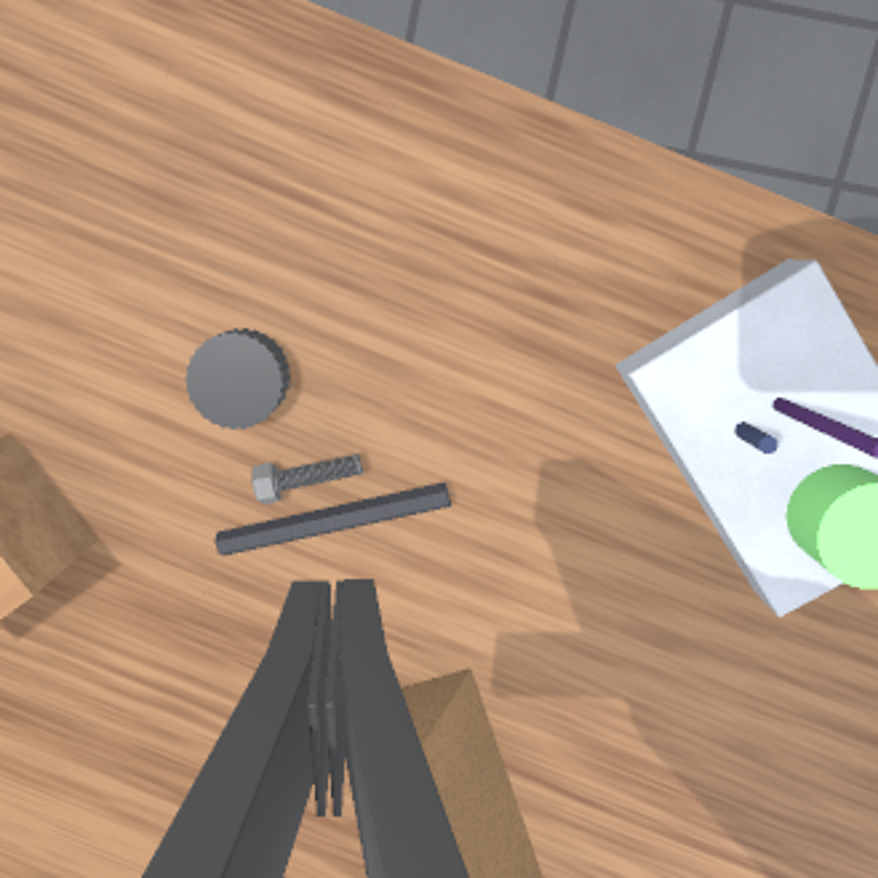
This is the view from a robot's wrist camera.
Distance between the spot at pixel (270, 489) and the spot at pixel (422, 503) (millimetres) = 53
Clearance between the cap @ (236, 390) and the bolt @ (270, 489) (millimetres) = 15
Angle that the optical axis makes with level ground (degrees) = 77
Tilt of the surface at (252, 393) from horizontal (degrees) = 0
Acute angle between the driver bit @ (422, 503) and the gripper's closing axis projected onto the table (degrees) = 13
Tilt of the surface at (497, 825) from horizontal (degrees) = 67
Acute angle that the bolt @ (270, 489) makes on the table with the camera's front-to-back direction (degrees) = 78
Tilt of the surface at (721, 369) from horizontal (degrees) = 0
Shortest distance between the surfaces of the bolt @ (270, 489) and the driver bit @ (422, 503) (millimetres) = 7
